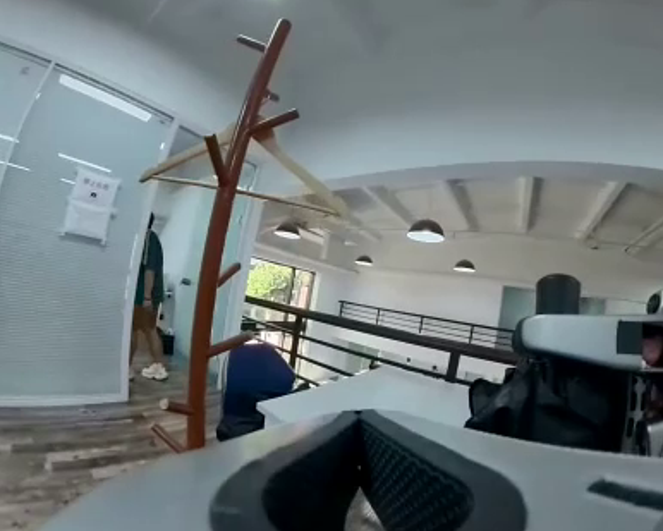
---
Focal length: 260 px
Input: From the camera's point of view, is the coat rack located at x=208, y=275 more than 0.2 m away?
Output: yes
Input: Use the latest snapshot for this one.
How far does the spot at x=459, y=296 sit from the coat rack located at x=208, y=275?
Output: about 7.17 m
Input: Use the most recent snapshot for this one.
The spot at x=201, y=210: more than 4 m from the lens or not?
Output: no
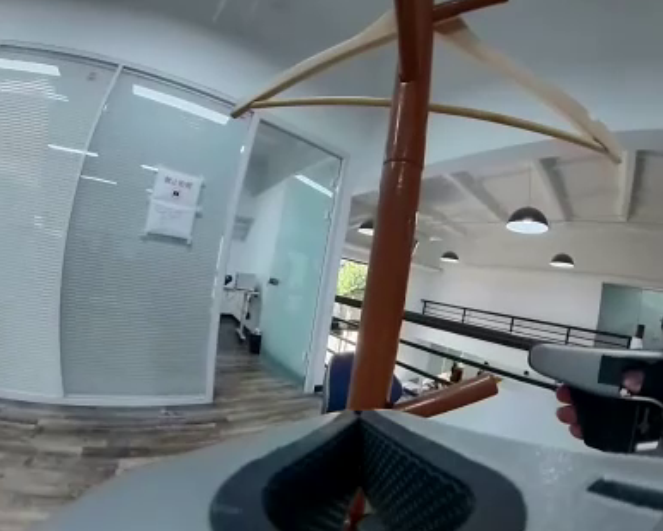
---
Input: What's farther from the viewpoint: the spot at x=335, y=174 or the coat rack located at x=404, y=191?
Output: the spot at x=335, y=174
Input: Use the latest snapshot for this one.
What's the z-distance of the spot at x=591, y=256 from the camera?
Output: about 4.28 m
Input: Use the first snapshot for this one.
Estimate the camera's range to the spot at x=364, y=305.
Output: about 7.98 m
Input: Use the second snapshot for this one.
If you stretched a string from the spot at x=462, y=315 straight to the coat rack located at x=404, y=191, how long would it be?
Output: about 7.52 m
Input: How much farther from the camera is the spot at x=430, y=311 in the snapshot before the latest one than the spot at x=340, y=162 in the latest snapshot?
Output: 4.33 m
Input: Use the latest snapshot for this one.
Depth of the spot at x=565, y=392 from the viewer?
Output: about 0.15 m
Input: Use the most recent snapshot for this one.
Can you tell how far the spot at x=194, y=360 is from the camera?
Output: about 1.83 m
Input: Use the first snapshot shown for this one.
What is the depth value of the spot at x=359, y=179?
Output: about 2.14 m
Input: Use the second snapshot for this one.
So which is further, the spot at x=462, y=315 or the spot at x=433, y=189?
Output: the spot at x=462, y=315
